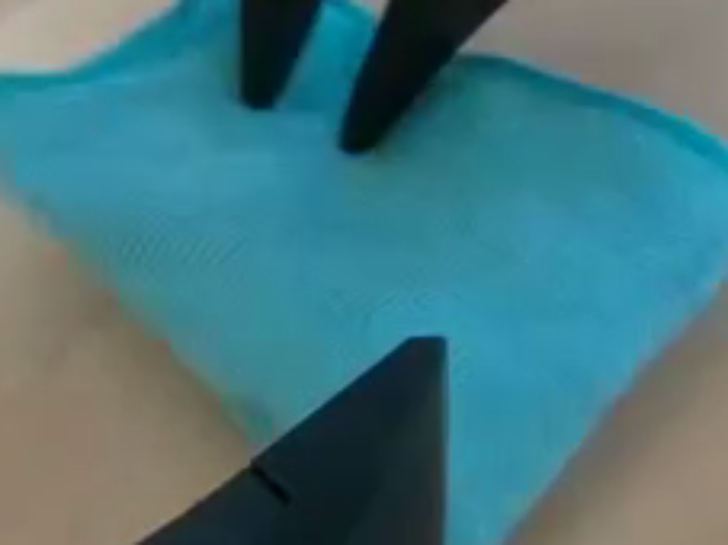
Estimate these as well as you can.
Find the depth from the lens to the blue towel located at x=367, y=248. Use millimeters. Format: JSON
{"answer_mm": 220}
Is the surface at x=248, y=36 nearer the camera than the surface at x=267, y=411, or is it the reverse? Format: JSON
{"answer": "surface at x=267, y=411"}
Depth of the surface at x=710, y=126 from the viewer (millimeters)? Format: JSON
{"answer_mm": 264}
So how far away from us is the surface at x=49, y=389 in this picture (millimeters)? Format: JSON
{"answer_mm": 251}
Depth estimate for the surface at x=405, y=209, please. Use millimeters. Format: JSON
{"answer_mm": 226}
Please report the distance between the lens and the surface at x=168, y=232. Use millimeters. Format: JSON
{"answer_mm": 223}
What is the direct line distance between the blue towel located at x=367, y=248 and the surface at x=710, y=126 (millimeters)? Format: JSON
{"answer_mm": 106}
